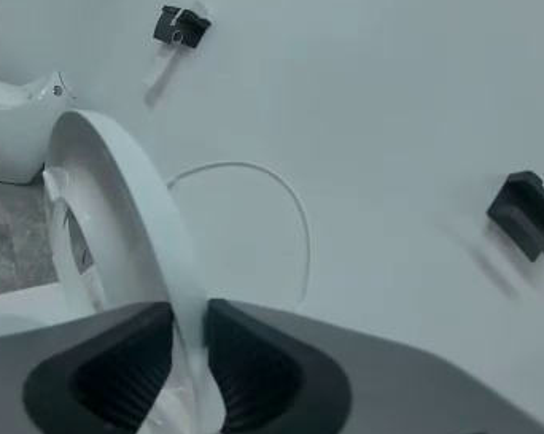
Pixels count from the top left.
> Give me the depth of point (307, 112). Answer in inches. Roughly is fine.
about 23 in
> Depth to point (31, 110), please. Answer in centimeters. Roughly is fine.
about 62 cm
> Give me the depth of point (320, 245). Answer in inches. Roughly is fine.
about 24 in
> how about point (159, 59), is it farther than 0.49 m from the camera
yes
